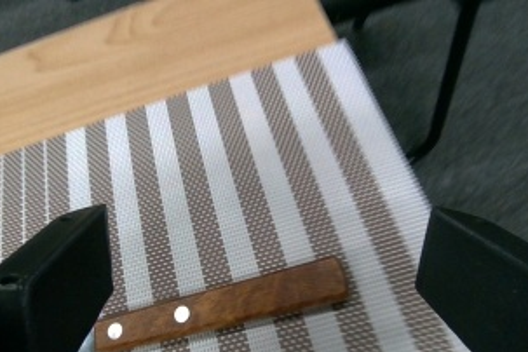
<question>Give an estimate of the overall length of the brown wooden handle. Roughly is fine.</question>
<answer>Around 98 mm long.</answer>
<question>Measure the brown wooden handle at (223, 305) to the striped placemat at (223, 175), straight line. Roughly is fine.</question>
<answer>It comes to 60 mm.</answer>
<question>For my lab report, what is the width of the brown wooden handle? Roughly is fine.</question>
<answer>Maybe 15 mm.</answer>
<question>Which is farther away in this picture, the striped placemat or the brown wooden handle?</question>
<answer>The striped placemat is farther.</answer>
